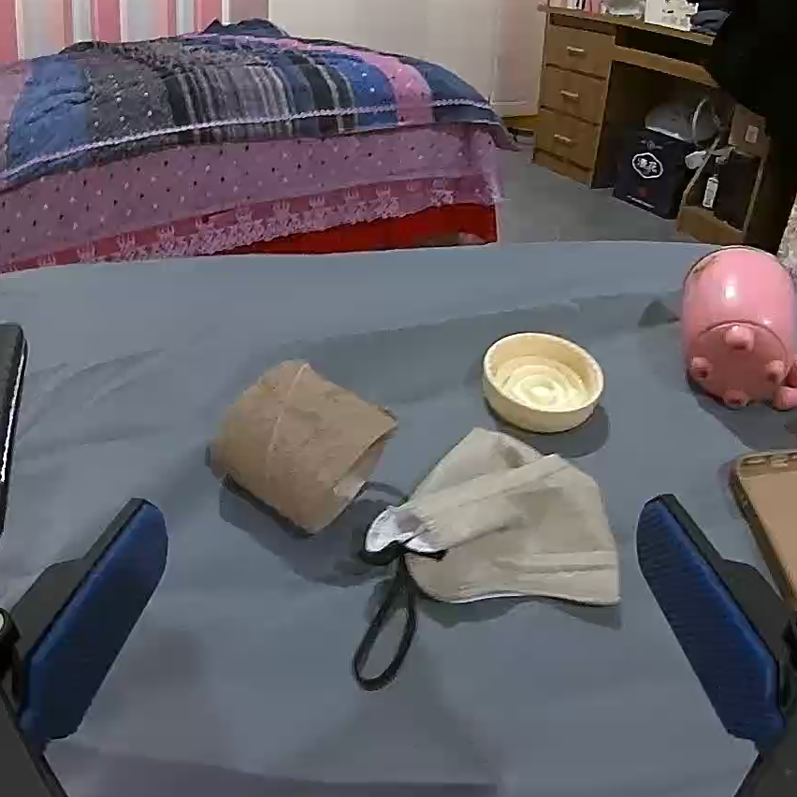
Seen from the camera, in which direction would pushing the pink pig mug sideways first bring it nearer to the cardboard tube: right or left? Left.
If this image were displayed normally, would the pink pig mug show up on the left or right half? Right.
